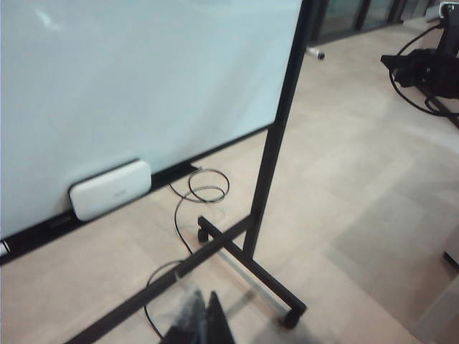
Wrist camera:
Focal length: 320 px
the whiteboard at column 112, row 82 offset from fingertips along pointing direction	15 in.
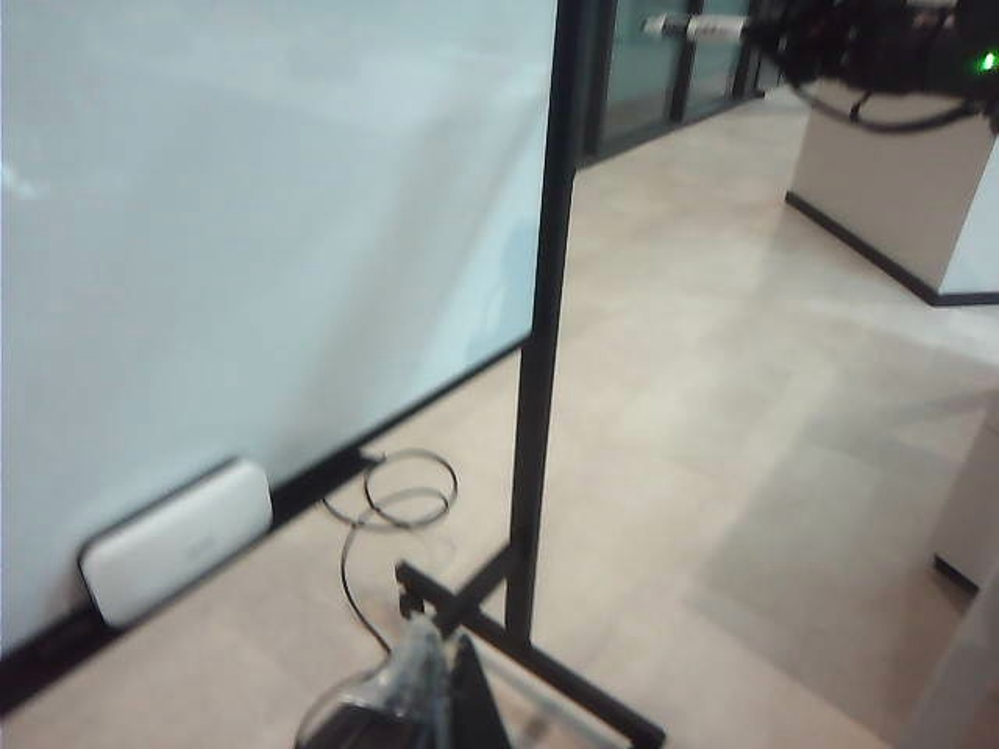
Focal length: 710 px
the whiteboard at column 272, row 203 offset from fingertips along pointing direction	16 in.
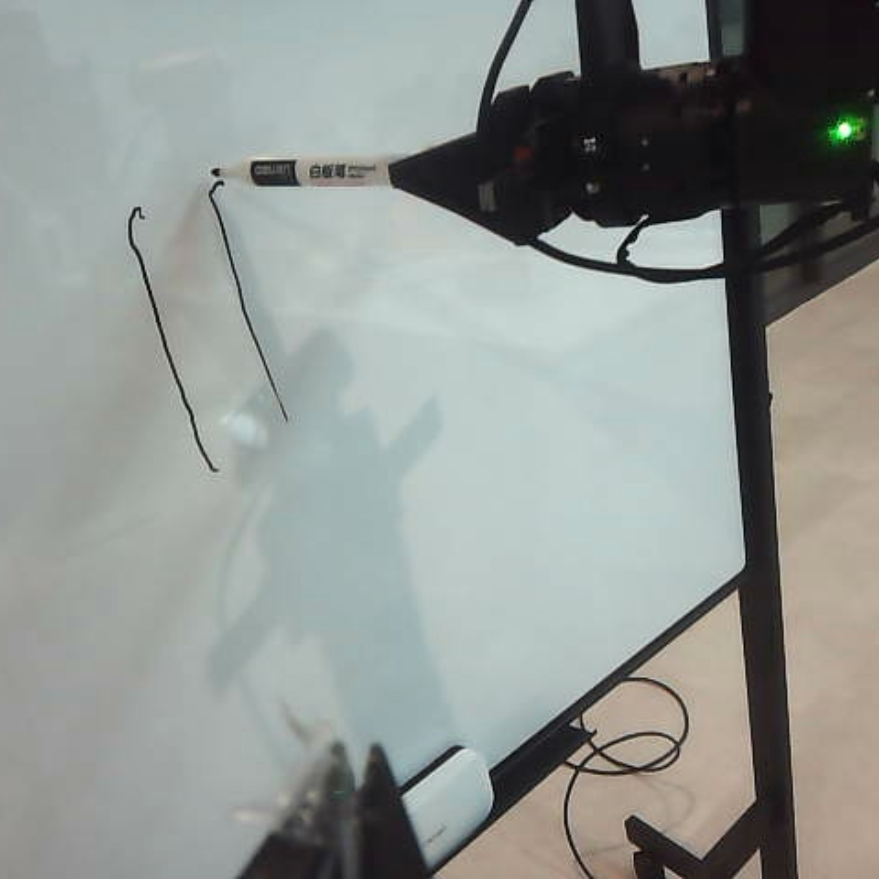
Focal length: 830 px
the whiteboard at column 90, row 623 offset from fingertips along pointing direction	12 in.
